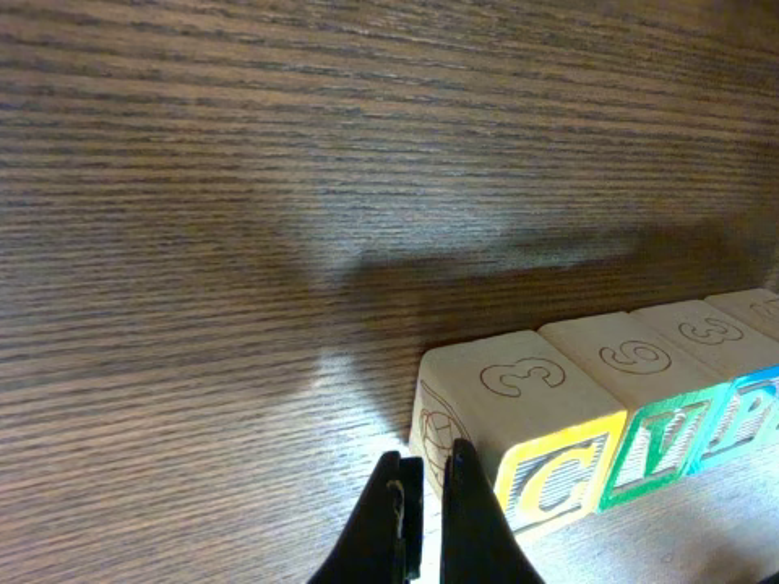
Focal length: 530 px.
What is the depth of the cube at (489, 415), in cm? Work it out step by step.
True size: about 4.2 cm
Endpoints: (419, 379), (606, 474)
Apparent size = sqrt((606 - 419)^2 + (474 - 379)^2) = 210 px
Distance from the camera = focal length * true size / apparent size = 530 * 4.2 / 210 = 10.6 cm
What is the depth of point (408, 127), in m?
0.088
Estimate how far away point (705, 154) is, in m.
0.123
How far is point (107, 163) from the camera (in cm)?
7.2
